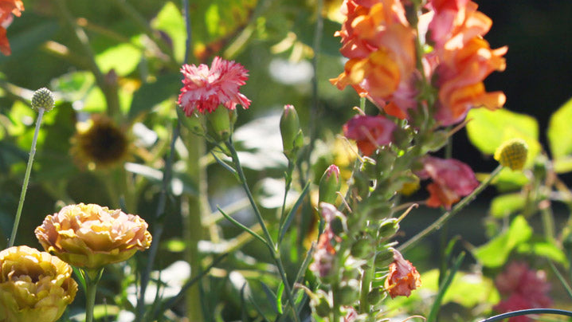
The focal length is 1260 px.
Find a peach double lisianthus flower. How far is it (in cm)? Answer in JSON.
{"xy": [92, 235], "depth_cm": 72.4}
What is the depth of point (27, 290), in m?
0.685
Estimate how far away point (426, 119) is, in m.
0.617
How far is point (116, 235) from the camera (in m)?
0.732
